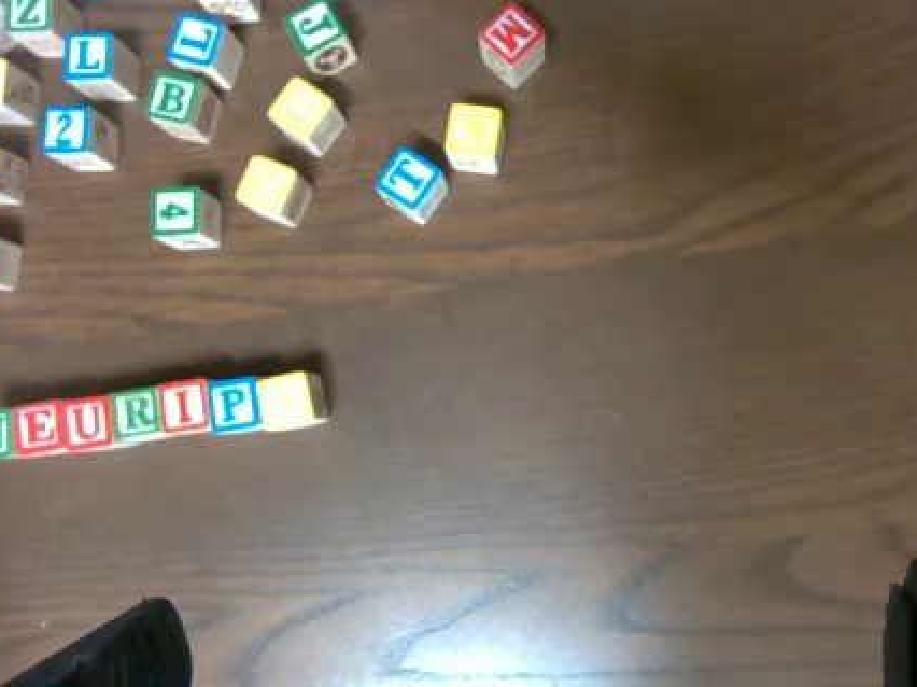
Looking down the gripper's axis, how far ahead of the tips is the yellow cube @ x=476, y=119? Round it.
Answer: 15 in along the approach axis.
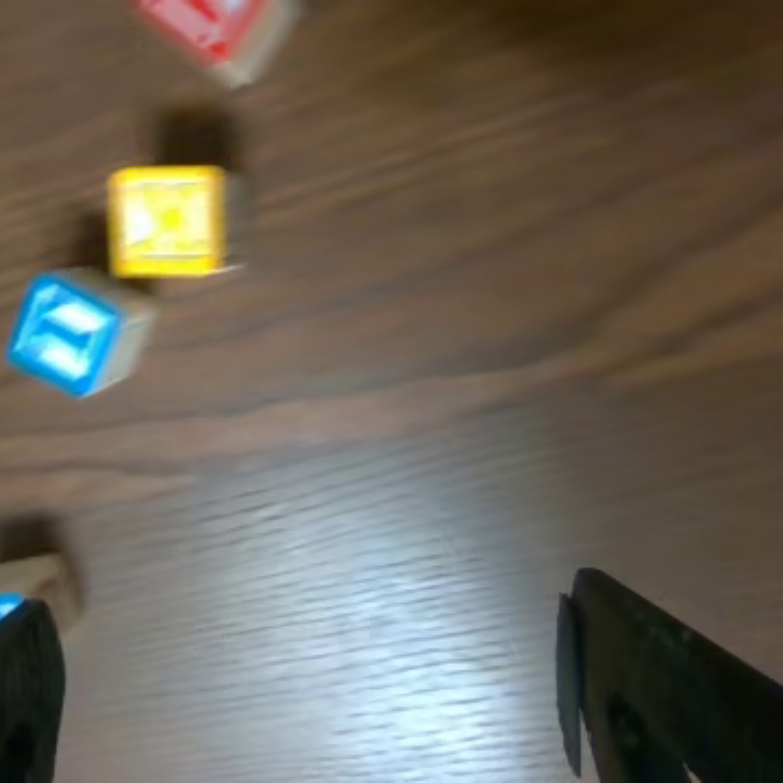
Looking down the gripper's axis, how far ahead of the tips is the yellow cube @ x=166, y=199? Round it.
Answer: 5 in along the approach axis.
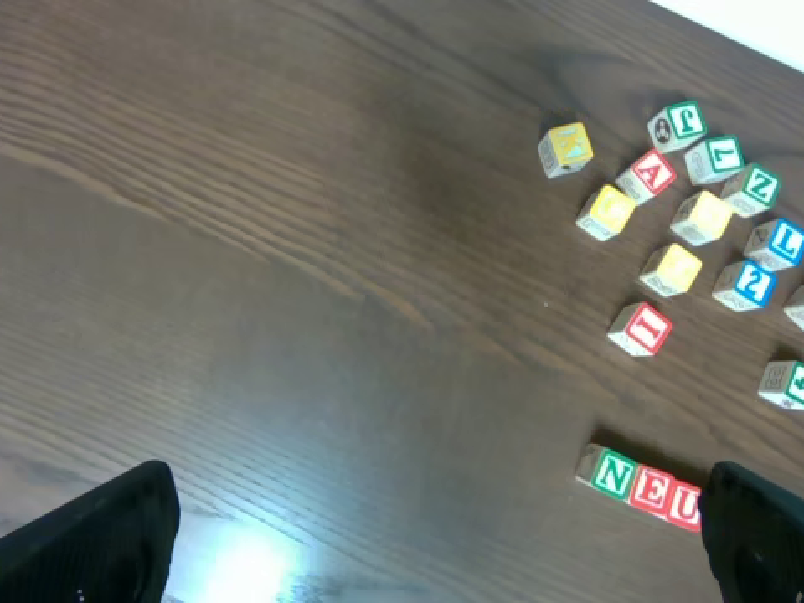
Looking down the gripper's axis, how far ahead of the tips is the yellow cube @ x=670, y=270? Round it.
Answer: 13 in along the approach axis.
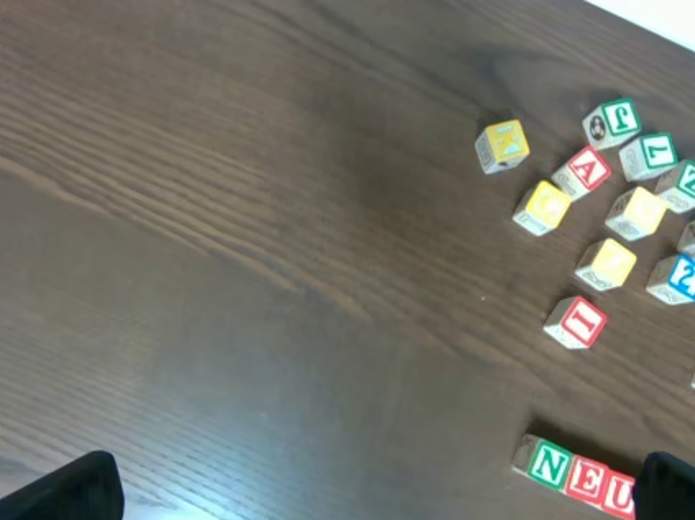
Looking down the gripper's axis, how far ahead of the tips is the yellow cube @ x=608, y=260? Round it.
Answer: 13 in along the approach axis.
